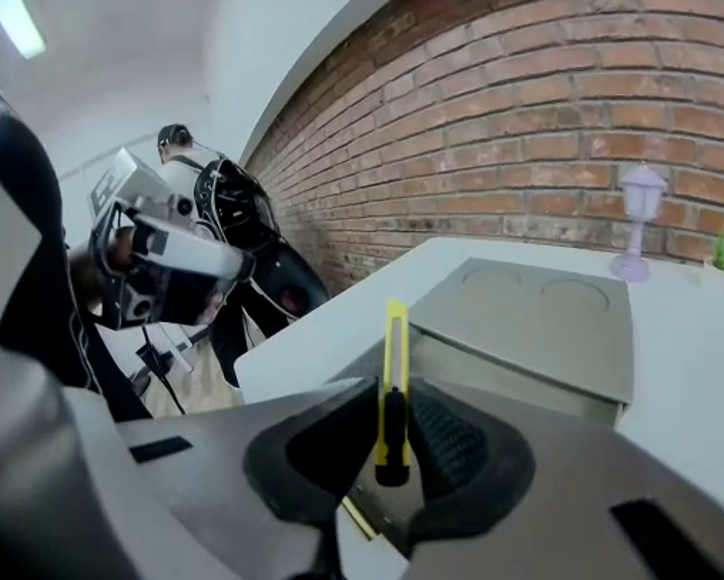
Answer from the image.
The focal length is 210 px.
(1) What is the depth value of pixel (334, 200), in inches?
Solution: 36
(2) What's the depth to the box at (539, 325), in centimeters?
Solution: 17
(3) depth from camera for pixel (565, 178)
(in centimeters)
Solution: 27
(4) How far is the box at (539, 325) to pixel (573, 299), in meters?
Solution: 0.06
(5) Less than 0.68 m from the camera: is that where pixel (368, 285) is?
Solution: yes
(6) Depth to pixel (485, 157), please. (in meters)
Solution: 0.38
